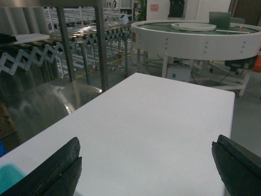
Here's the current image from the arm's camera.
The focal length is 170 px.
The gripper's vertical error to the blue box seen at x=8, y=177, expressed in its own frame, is 17.4 cm down.
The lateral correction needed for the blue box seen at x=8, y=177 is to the left.
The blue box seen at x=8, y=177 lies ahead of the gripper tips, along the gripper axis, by 9.7 cm.
